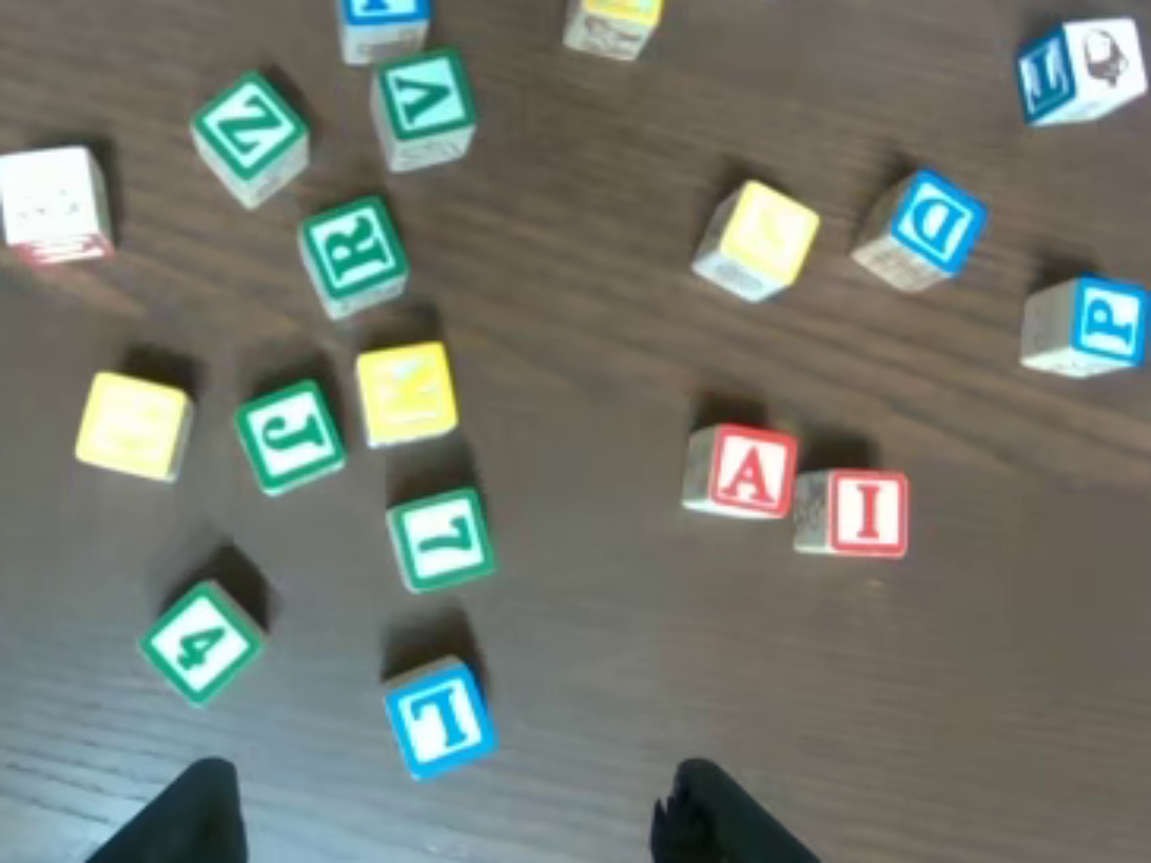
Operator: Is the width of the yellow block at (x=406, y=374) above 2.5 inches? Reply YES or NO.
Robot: NO.
